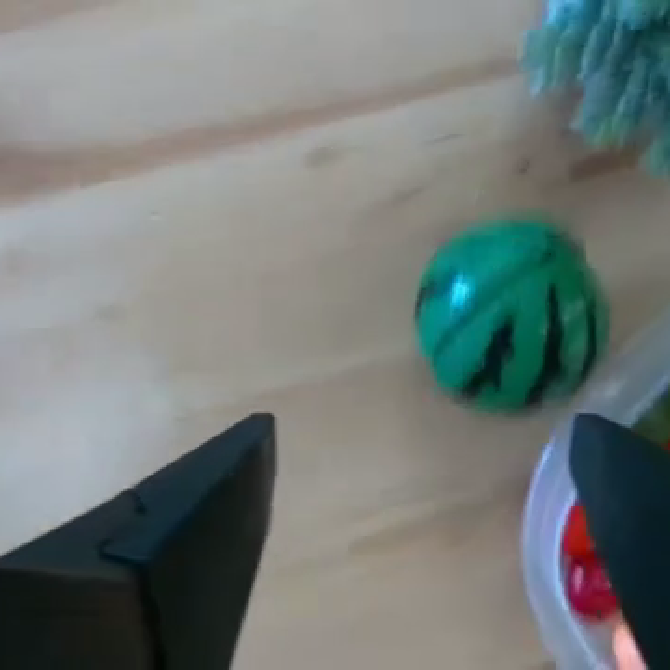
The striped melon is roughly 63 millimetres across.
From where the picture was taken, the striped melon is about 191 millimetres away.
